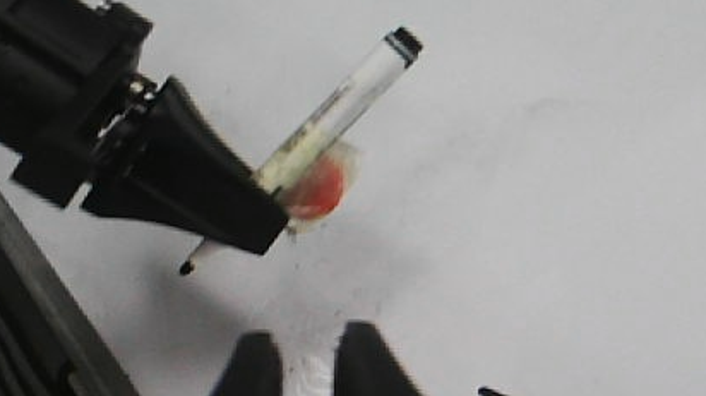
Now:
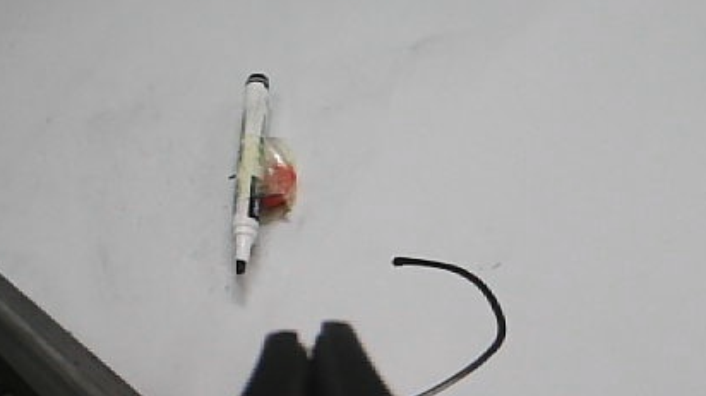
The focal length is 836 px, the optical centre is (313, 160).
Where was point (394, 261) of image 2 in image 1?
[481, 391]
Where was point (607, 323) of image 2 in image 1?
out of view
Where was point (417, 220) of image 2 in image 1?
[511, 343]
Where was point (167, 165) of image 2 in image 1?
hidden
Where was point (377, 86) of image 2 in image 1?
[482, 150]
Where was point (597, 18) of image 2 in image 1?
out of view
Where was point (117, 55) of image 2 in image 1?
[198, 40]
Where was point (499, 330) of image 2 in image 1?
out of view
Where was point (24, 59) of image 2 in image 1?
hidden
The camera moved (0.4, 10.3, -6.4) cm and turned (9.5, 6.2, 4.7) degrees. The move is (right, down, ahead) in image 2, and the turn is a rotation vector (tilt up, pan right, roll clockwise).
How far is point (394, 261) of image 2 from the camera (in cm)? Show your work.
In image 1: (481, 391)
Lens distortion: small
Without the rotation = (481, 391) rotated by (-9.5, -6.2, -4.7) degrees = (421, 531)
Shift in y = 531 - 261 = 270 px
Pixels from centre = 531 - 160 = 371 px
Depth = (focal length · move down - pixels from centre · move ahead) / shift = (836 · 10.3 - 371 · (-6.4)) / 270 = (8610.8 - (-2374.4)) / 270 = 10985.2 / 270 = 40.7 cm
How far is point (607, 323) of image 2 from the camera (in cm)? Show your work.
In image 1: out of view, so can't triangulate
Depth by eye ≈ 34.3 cm
